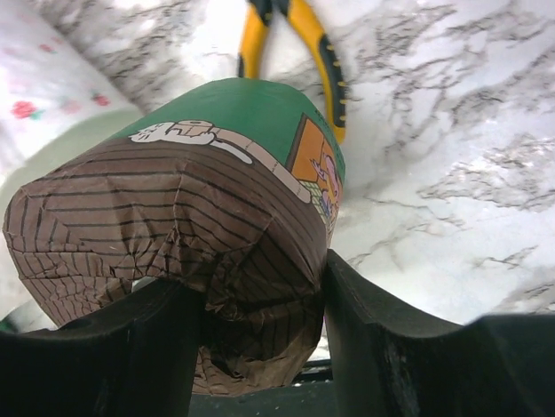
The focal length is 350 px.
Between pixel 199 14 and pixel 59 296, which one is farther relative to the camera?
pixel 199 14

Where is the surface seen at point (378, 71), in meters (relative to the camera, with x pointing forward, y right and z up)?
(0.198, 0.058, 0.078)

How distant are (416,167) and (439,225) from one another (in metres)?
0.040

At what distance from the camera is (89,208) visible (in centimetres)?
9.9

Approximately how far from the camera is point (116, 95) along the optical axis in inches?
8.10

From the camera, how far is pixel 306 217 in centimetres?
10.9

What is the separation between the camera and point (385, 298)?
0.089 metres

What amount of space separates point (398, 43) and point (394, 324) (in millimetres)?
172

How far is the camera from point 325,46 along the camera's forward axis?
7.53 inches

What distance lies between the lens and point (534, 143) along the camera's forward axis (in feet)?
0.614

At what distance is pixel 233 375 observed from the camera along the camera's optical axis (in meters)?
0.116

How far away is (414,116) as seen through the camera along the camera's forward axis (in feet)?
0.657

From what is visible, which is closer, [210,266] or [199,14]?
[210,266]

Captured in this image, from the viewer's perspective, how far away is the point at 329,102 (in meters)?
0.201

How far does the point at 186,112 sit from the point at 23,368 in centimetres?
9.6

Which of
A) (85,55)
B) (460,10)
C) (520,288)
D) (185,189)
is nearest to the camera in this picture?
(185,189)

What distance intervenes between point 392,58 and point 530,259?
14.5cm

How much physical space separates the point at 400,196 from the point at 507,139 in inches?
2.57

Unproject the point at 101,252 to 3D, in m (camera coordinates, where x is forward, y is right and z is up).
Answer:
(0.104, -0.053, -0.013)

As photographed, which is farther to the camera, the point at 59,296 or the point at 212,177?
the point at 59,296

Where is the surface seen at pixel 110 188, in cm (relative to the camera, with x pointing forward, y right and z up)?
(9.6, -4.6, 0.6)

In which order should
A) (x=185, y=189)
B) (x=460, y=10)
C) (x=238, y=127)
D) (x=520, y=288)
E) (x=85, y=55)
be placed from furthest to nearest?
(x=85, y=55), (x=520, y=288), (x=460, y=10), (x=238, y=127), (x=185, y=189)

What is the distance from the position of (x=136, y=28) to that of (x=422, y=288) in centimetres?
25.8
